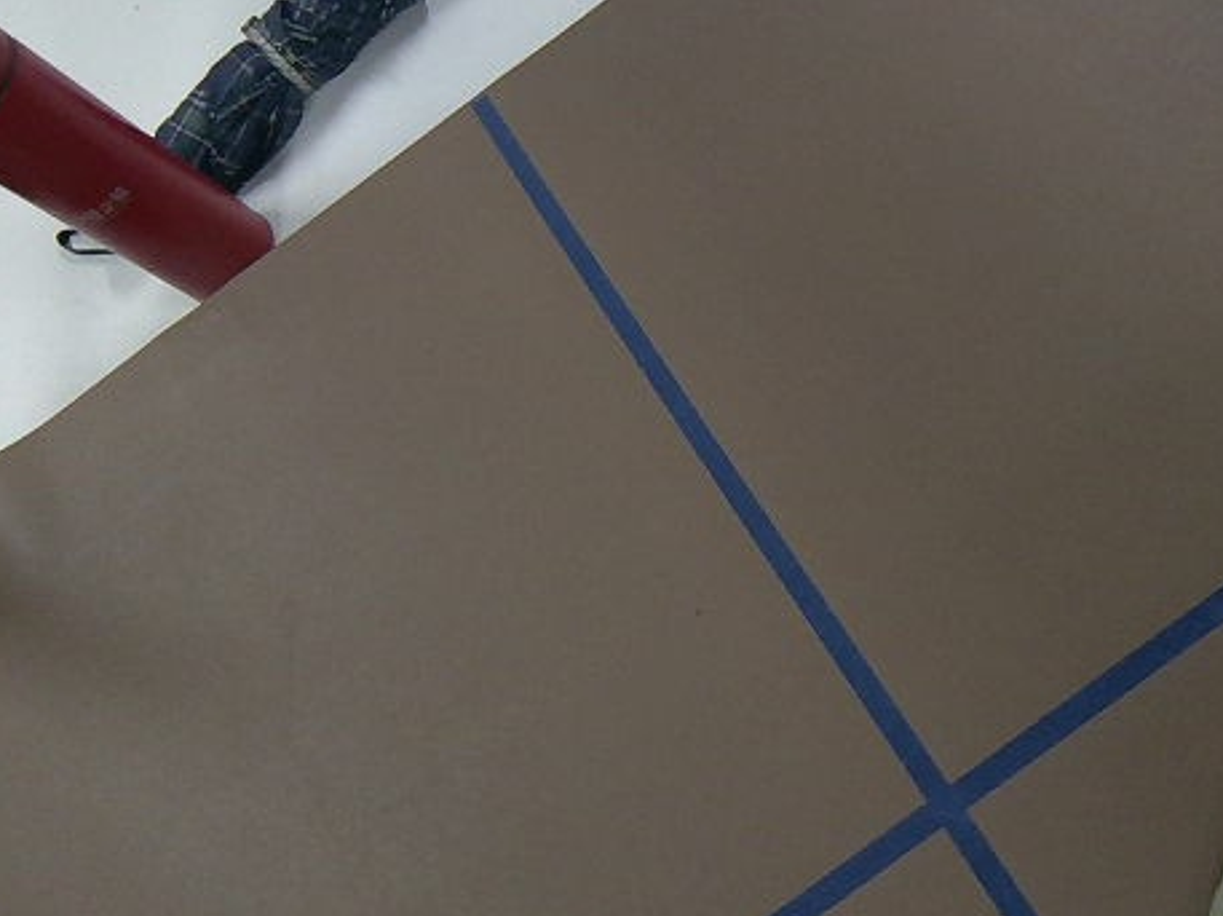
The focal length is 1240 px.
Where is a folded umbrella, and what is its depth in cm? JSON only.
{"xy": [287, 44], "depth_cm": 78.3}
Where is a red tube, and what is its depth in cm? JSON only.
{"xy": [70, 143], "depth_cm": 64.6}
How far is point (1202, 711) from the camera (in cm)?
43.0
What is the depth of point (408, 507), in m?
0.548
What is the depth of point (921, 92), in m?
0.548
